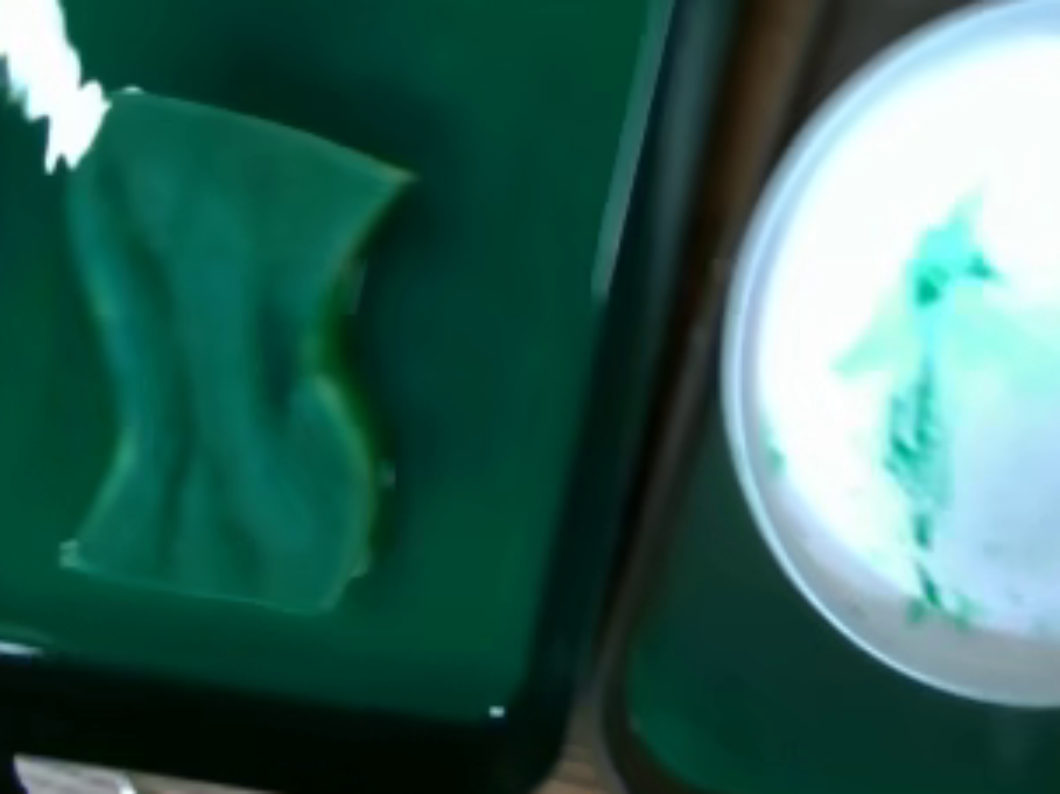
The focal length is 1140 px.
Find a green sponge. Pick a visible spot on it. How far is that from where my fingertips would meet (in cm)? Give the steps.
Where the fingertips would meet: at (583, 789), depth ≈ 9.5 cm
Green sponge: at (229, 208), depth ≈ 25.4 cm
Ahead = object depth - fingertip depth = 25.4 - 9.5 = 15.9 cm
Right of the fingertips ≈ -8.1 cm
Down from the fingertips ≈ -7.4 cm
Total distance = sqrt(ahead^2 + right^2 + down^2) = sqrt(15.9^2 + (-8.1)^2 + (-7.4)^2) = 19.3 cm
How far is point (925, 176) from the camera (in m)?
0.29
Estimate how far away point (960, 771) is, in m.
0.33
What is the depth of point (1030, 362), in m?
0.31
